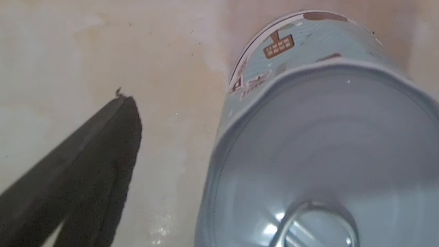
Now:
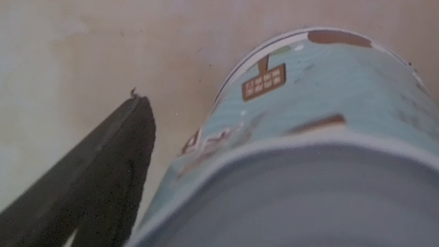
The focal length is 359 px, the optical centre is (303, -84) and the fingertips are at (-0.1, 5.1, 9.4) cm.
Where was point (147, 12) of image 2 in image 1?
[149, 6]
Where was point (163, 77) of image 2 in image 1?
[164, 54]
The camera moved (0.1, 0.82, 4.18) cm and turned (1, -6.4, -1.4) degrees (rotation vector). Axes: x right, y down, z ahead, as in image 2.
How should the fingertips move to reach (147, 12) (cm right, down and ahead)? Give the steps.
Same point in image 1: (149, 6)
Lens distortion: small
Corrected for the turn = (149, 6) rotated by (-1, 6.4, 1.4) degrees = (192, 6)
Shift in x = 192 - 147 = 45 px
Pixels from centre = 192 - 303 = -111 px
Depth = (focal length * move right - pixels from centre * move ahead) / shift = (359 * 0.1 - (-111) * 4.18) / 45 = (35.9 - (-463.98)) / 45 = 499.88 / 45 = 11.1 cm
Right of the camera ≈ -4.8 cm
Down from the camera ≈ 2.8 cm
Offset = (right, down, depth) - fingertips = (-4.8, 2.8, 11.1) - (-0.1, 5.1, 9.4) = (-4.7, -2.3, 1.7) cm
Between the fingers? no
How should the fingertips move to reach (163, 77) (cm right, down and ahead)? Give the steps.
Same point in image 1: (164, 54)
Lens distortion: small
Corrected for the turn = (164, 54) rotated by (-1, 6.4, 1.4) degrees = (204, 53)
Shift in x = 204 - 163 = 41 px
Pixels from centre = 204 - 303 = -99 px
Depth = (focal length * move right - pixels from centre * move ahead) / shift = (359 * 0.1 - (-99) * 4.18) / 41 = (35.9 - (-413.82)) / 41 = 449.72 / 41 = 11.0 cm
Right of the camera ≈ -4.3 cm
Down from the camera ≈ 4.6 cm
Offset = (right, down, depth) - fingertips = (-4.3, 4.6, 11.0) - (-0.1, 5.1, 9.4) = (-4.2, -0.5, 1.6) cm
Between the fingers? no
